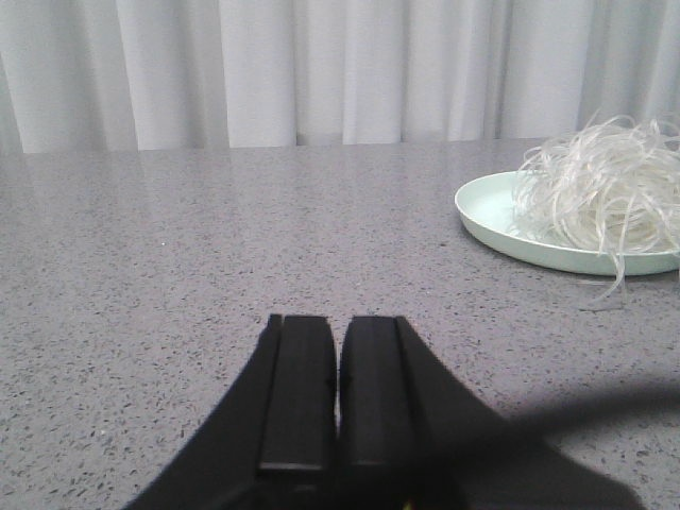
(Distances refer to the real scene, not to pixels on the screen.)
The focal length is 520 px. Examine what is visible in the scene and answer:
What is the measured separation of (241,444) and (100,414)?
0.639 feet

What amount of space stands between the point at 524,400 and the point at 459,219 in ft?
0.730

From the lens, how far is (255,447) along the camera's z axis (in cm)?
7.1

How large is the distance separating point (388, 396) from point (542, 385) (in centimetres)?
18.2

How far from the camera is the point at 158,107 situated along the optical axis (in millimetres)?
706

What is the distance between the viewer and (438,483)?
0.226ft

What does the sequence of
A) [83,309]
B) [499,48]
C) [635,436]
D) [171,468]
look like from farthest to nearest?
[499,48] > [83,309] > [635,436] > [171,468]

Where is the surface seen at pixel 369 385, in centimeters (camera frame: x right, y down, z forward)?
(0.5, 2.7, 9.1)

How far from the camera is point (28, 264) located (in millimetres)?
387

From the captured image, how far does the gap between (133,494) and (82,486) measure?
0.022 m

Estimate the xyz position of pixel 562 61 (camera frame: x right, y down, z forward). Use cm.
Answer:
(29.1, -22.3, 68.9)

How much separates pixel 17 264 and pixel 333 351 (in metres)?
0.371

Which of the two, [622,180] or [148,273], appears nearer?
[622,180]

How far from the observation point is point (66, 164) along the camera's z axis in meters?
0.664

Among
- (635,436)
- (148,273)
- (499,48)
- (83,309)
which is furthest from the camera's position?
(499,48)

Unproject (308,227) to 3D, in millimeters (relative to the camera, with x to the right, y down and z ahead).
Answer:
(-27, -3, 433)

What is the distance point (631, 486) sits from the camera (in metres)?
0.190

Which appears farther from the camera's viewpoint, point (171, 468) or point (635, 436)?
point (635, 436)

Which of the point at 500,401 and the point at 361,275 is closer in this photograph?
the point at 500,401

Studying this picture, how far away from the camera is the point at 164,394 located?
24.5 centimetres

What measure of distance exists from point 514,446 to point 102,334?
0.905 ft

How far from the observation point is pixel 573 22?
66.9 centimetres

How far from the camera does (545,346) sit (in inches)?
10.60
